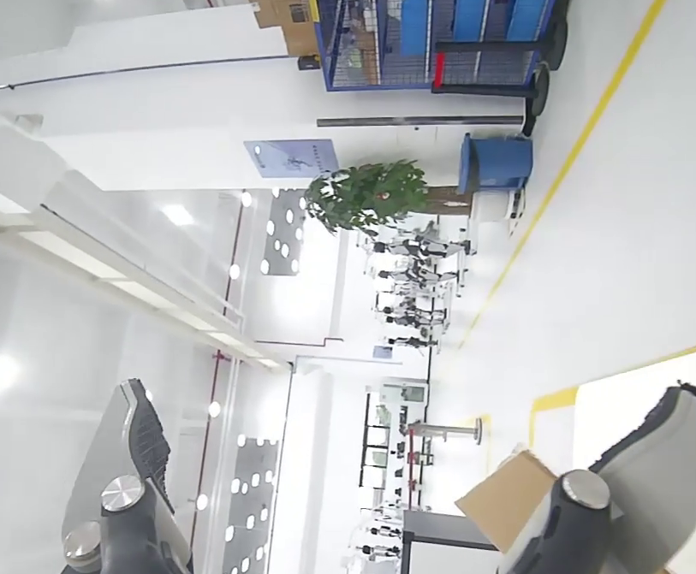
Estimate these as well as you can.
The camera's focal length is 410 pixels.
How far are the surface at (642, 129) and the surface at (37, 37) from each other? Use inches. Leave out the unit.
171.8
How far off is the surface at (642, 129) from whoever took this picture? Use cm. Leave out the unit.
176.6
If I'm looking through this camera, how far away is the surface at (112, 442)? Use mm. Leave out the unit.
90
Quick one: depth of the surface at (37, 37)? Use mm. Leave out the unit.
3510
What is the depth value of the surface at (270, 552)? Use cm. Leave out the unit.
506.3
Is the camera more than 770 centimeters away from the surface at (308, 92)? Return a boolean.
false
